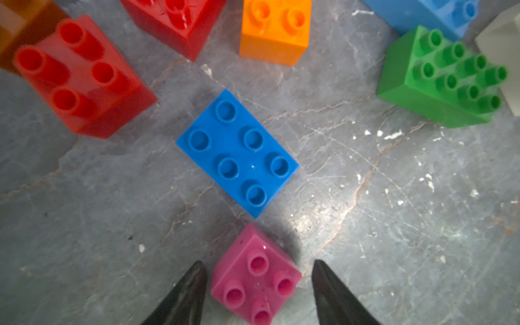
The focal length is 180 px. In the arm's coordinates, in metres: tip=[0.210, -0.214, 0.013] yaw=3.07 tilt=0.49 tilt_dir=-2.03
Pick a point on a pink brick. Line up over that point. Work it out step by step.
Pink brick: at (255, 283)
Where the gripper would land: (257, 267)
Error right in the image: about -0.003 m
Error up in the image: about 0.000 m
Image right, in the arm's axes = (cos(yaw), sin(yaw)) = (cos(3.07), sin(3.07)) = (-0.997, 0.072)
Image up, in the arm's axes = (-sin(yaw), cos(yaw)) = (-0.072, -0.997)
Move = error right * image right + error up * image up = -0.003 * (-0.997, 0.072) + 0.000 * (-0.072, -0.997) = (0.003, 0.000) m
Goal = tip + move = (0.210, -0.214) + (0.003, 0.000) = (0.213, -0.214) m
Distance to move = sqrt(0.003^2 + 0.000^2) = 0.003 m
Lined up to begin with (within 0.02 m)? 0.003 < 0.02, so yes
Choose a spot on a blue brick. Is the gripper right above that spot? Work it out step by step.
Blue brick: at (238, 153)
Where the gripper would land: (257, 267)
Error right in the image: about -0.011 m
Error up in the image: about 0.055 m
Image right, in the arm's axes = (cos(yaw), sin(yaw)) = (cos(3.07), sin(3.07)) = (-0.997, 0.072)
Image up, in the arm's axes = (-sin(yaw), cos(yaw)) = (-0.072, -0.997)
Move = error right * image right + error up * image up = -0.011 * (-0.997, 0.072) + 0.055 * (-0.072, -0.997) = (0.007, -0.056) m
Goal = tip + move = (0.210, -0.214) + (0.007, -0.056) = (0.217, -0.270) m
Distance to move = sqrt(0.007^2 + (-0.056)^2) = 0.056 m
Lined up (within 0.02 m)? 0.056 >= 0.02, so no
